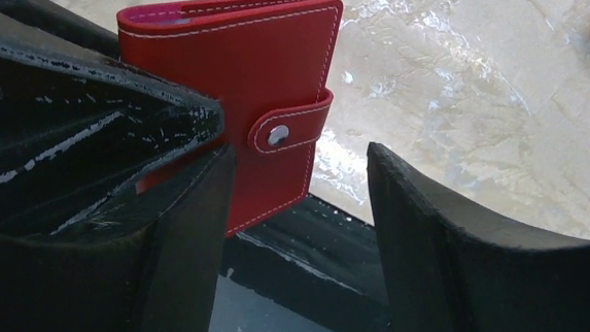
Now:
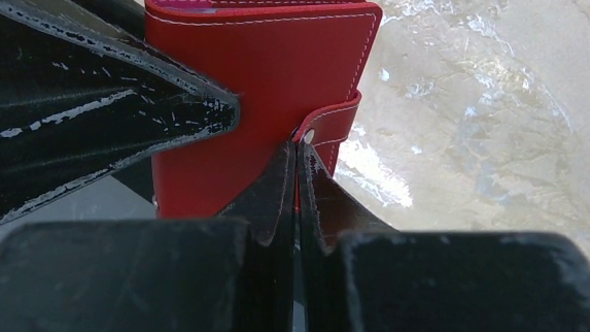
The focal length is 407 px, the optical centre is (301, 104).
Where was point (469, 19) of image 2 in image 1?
[423, 15]
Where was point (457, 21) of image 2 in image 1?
[412, 18]
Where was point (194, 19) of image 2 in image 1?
moved
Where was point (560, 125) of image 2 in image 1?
[519, 109]
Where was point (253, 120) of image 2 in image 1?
moved
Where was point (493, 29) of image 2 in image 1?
[448, 23]
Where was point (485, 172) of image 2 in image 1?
[453, 161]
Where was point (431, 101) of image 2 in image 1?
[396, 98]
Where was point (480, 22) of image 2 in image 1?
[434, 18]
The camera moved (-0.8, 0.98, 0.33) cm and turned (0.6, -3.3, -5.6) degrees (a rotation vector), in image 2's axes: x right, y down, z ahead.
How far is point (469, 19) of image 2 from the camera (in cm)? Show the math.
In image 1: (423, 15)
Lens distortion: small
With the camera's turn undone = (423, 15) rotated by (-0.6, 3.3, 5.6) degrees = (457, 31)
Disparity in x = 457 - 469 = -12 px
Pixels from centre = 457 - 301 = 156 px
Depth = (focal length × move right - pixels from centre × move ahead) / disparity = (407 × (-0.8) - 156 × 0.33) / (-12) = (-325.6 - 51.48) / (-12) = -377.08 / (-12) = 31.4 cm
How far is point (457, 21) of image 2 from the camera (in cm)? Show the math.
In image 1: (412, 18)
Lens distortion: small
With the camera's turn undone = (412, 18) rotated by (-0.6, 3.3, 5.6) degrees = (445, 33)
Disparity in x = 445 - 457 = -12 px
Pixels from centre = 445 - 301 = 144 px
Depth = (focal length × move right - pixels from centre × move ahead) / disparity = (407 × (-0.8) - 144 × 0.33) / (-12) = (-325.6 - 47.52) / (-12) = -373.12 / (-12) = 31.1 cm
